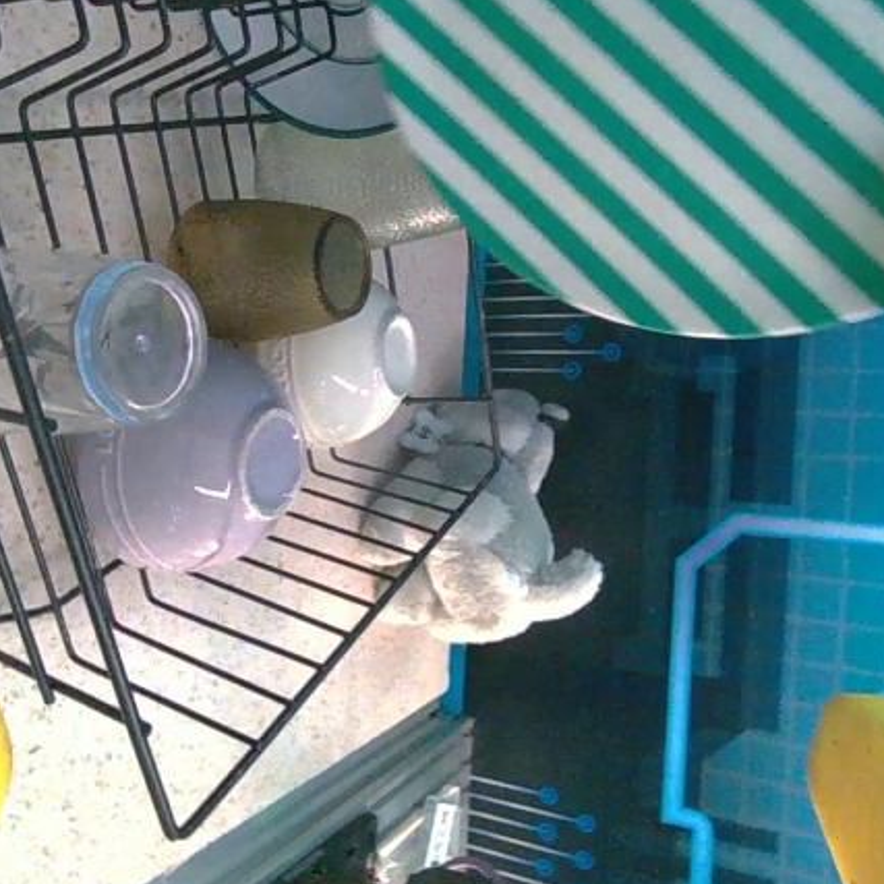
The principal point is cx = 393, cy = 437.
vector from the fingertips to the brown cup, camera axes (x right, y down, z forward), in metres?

(-0.055, -0.112, 0.276)

